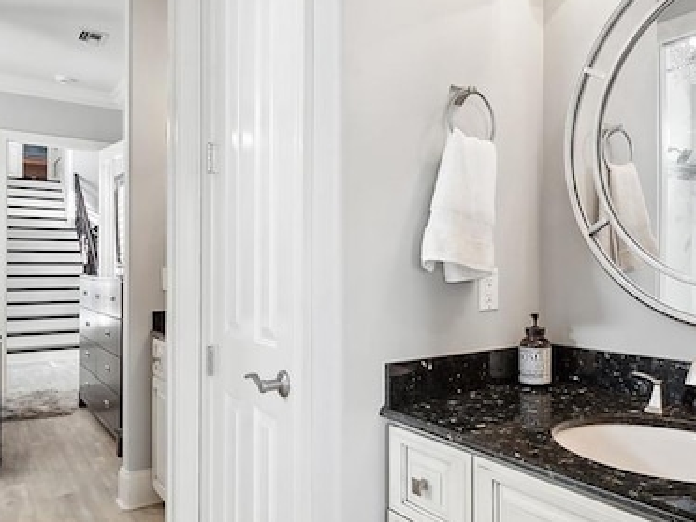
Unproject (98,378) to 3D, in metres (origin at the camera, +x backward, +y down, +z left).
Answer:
(-4.67, 0.83, 1.72)

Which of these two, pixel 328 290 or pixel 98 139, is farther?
pixel 98 139

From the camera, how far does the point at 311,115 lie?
143 centimetres

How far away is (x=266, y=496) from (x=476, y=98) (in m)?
1.17

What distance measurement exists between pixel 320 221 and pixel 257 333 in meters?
0.45

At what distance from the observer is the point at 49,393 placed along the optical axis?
5886 mm

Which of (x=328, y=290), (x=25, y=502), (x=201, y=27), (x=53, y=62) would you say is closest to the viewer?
(x=328, y=290)

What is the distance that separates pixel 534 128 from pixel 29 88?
577 centimetres

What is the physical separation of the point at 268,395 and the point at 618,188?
1064 millimetres

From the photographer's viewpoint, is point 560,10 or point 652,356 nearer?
point 652,356

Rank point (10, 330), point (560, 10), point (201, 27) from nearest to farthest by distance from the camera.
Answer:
point (560, 10)
point (201, 27)
point (10, 330)

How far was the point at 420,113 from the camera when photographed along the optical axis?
1.50 meters

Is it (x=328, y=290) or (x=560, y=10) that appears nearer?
(x=328, y=290)

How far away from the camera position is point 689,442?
3.95 ft

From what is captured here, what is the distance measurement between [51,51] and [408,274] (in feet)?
16.3

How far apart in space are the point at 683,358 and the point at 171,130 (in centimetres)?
169

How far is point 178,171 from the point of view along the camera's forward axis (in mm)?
2086

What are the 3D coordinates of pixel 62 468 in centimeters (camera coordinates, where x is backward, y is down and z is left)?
(-391, 122, 164)

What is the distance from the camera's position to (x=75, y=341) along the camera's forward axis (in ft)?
27.8

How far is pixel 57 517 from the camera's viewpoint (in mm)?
3168

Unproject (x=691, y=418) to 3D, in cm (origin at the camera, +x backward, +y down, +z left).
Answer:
(-126, 35, -76)

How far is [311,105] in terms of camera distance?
1.43 m

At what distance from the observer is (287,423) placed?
1.53 metres
